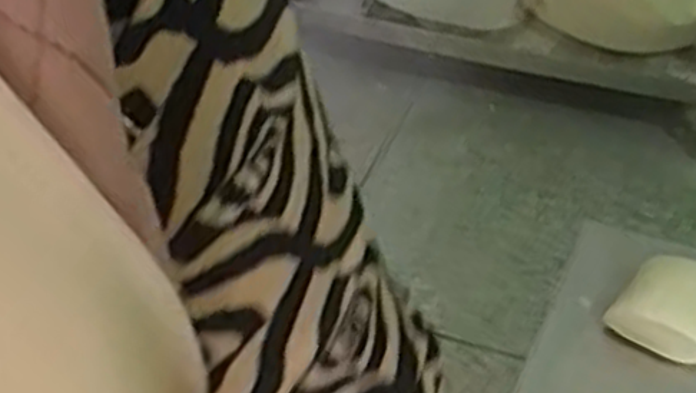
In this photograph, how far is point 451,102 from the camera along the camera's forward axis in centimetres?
175.8

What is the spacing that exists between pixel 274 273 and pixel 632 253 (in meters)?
0.443

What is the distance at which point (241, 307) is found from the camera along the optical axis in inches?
10.08

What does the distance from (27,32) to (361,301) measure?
0.492 ft

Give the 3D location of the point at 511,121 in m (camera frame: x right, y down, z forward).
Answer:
(0.273, -0.125, 1.709)

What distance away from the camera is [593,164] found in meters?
1.618

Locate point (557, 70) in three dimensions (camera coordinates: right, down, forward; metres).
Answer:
(0.333, -0.199, 1.633)

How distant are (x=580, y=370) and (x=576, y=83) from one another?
1.101 metres

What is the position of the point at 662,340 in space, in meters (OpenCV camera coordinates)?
(0.191, 0.087, 0.607)

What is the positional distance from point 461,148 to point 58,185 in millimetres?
1600

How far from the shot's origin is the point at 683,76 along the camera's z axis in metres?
1.545

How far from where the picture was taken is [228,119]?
0.239 metres

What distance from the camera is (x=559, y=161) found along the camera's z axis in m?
1.642

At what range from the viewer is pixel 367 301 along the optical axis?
294 mm

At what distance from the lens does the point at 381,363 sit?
0.990 feet

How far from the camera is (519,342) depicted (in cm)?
153.4
